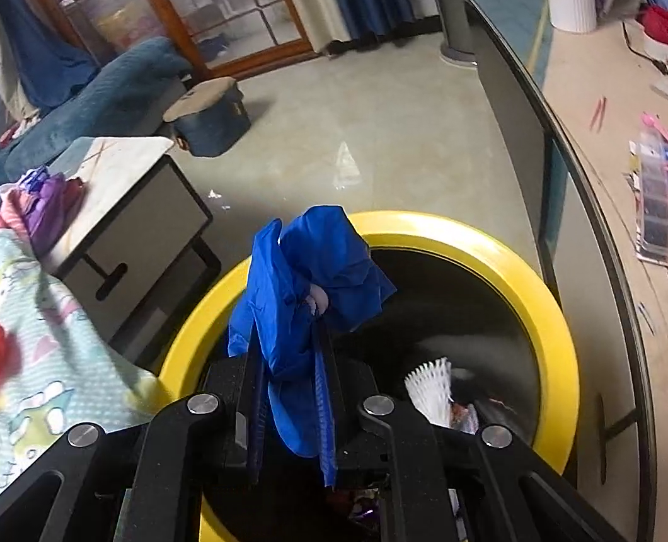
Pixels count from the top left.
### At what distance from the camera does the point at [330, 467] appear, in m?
Estimated at 0.070 m.

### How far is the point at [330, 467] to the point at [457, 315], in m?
Approximately 0.242 m.

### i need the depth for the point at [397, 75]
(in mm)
The point at [397, 75] sits about 1441 mm away.

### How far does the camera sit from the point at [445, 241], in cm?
25.5 cm or so.

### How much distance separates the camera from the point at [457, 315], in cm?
I'd estimate 29.2 cm.

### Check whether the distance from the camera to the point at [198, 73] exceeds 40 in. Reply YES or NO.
YES

